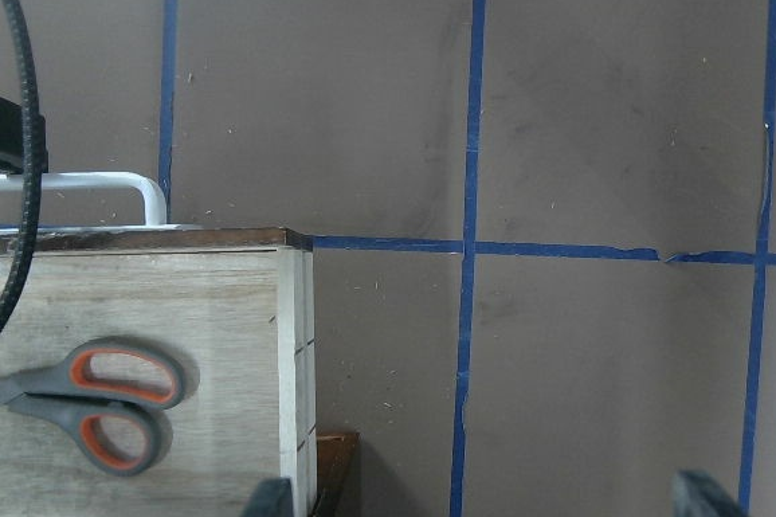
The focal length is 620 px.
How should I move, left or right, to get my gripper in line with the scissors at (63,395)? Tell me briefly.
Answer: Relative to the end effector, the scissors at (63,395) falls on the left.
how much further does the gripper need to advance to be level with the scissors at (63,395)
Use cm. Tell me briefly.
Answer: Looking down the gripper's axis, the fingertips are behind the scissors at (63,395) by 20.1 centimeters.
